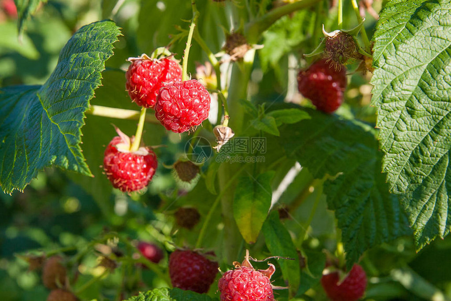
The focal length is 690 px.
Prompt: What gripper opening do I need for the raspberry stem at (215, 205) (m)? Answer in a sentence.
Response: The span of the raspberry stem at (215, 205) from edge to edge is 0.002 meters.

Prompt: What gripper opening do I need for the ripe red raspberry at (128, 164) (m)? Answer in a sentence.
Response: The span of the ripe red raspberry at (128, 164) from edge to edge is 0.019 meters.

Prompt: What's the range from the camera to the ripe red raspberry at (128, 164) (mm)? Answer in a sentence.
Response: From the viewpoint of this photo, the ripe red raspberry at (128, 164) is 254 millimeters away.

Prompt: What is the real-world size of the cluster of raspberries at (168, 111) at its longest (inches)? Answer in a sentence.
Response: Taking its longest dimension, the cluster of raspberries at (168, 111) measures about 1.9 inches.

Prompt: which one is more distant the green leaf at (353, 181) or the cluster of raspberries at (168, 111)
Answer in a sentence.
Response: Of the green leaf at (353, 181) and the cluster of raspberries at (168, 111), the one farther from the camera is the green leaf.

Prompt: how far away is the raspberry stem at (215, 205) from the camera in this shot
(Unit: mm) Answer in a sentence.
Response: Along the camera's viewing axis, the raspberry stem at (215, 205) is 261 millimeters out.

